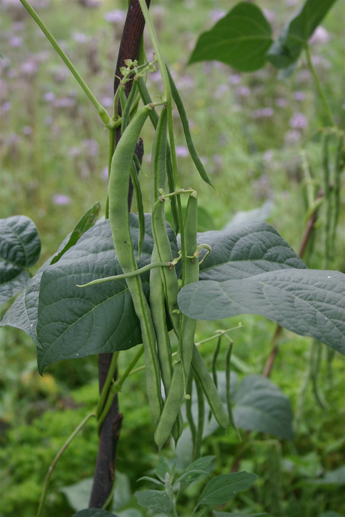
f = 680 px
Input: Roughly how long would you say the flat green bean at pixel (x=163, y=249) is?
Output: 20.1 centimetres end to end.
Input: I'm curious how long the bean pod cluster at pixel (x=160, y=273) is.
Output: It comes to about 22.1 centimetres.
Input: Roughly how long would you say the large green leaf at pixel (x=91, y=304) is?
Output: around 11.6 centimetres
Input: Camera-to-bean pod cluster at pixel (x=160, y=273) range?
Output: Depth: 41.0 centimetres.
